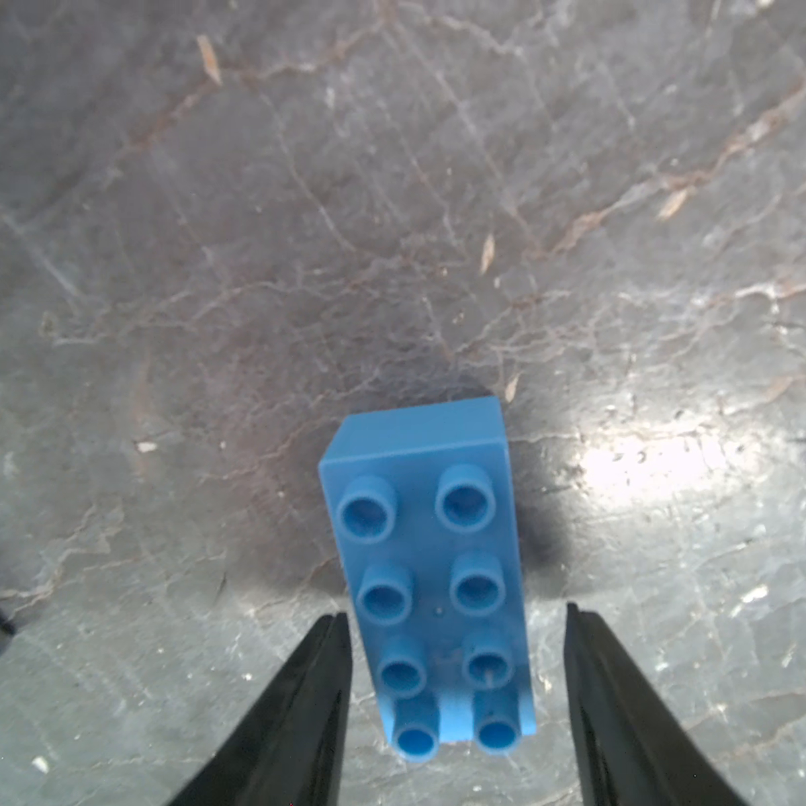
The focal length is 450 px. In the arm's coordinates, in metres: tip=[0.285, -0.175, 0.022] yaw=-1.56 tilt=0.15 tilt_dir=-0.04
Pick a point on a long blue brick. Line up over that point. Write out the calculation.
Long blue brick: at (430, 579)
Going straight down, the gripper lands at: (450, 648)
Gap right in the picture ≈ -0.004 m
Gap up in the picture ≈ 0.023 m
Picture right, in the arm's axes = (cos(yaw), sin(yaw)) = (cos(-1.56), sin(-1.56)) = (0.011, -1.000)
Picture up, in the arm's axes = (-sin(yaw), cos(yaw)) = (1.000, 0.011)
Move = gap right × picture right + gap up × picture up = -0.004 × (0.011, -1.000) + 0.023 × (1.000, 0.011) = (0.023, 0.004) m
New position = tip + move = (0.285, -0.175) + (0.023, 0.004) = (0.308, -0.171) m
Distance to move = √(0.023² + 0.004²) = 0.023 m
Lined up already (within 0.02 m)? 0.023 ≥ 0.02, so no
